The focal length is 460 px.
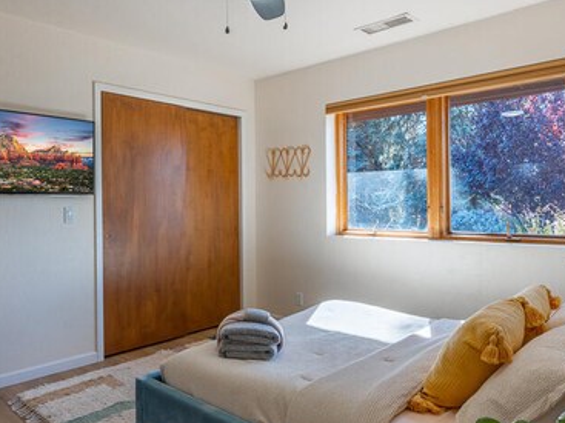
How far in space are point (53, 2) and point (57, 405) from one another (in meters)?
2.47

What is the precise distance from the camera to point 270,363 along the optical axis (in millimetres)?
2055

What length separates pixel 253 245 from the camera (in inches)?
185

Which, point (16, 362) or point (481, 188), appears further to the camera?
point (481, 188)

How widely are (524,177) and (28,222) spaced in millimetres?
3435

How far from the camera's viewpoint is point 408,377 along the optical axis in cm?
180

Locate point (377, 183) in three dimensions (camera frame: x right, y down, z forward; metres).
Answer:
(0.80, -0.24, 4.03)

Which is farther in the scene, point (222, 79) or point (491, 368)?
point (222, 79)

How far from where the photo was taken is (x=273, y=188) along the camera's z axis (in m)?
4.58

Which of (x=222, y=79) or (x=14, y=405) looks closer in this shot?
(x=14, y=405)

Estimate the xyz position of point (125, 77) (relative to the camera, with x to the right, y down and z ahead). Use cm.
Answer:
(-127, -108, 358)

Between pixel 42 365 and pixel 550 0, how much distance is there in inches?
163

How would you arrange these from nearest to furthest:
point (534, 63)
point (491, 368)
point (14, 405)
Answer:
point (491, 368)
point (14, 405)
point (534, 63)

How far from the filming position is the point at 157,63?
3801 millimetres

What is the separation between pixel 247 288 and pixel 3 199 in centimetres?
244

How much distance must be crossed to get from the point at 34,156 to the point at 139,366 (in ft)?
5.49

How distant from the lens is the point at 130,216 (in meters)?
3.66

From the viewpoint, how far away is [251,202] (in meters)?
4.68

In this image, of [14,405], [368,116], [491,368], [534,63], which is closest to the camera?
[491,368]

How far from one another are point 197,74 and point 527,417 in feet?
11.9

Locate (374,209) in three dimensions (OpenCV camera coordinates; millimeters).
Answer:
(782, -17, 4054)

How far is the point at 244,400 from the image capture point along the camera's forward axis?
1.85 meters

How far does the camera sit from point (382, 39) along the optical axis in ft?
11.9
